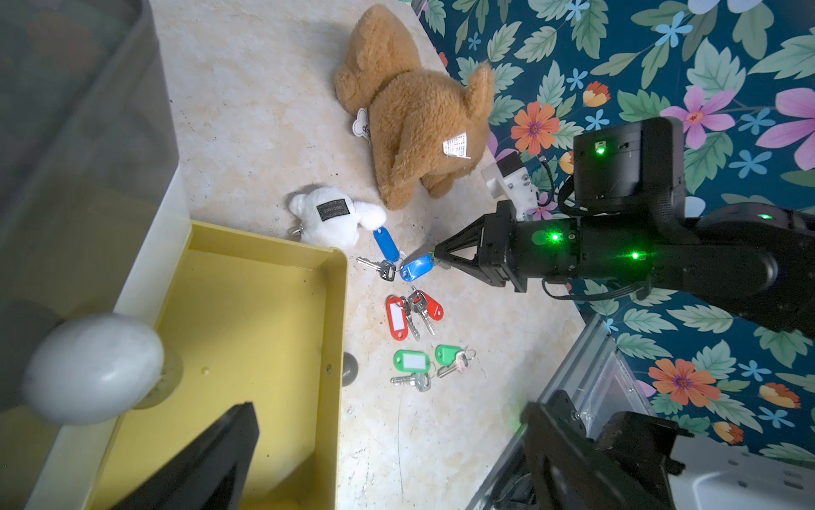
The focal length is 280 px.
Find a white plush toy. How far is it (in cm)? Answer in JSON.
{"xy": [329, 215], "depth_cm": 30.0}
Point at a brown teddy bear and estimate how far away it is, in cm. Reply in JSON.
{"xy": [422, 109], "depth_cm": 30.7}
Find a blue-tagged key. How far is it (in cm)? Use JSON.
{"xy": [383, 238], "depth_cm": 36.8}
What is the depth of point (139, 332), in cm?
8.6
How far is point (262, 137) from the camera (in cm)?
33.1
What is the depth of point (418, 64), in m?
0.37
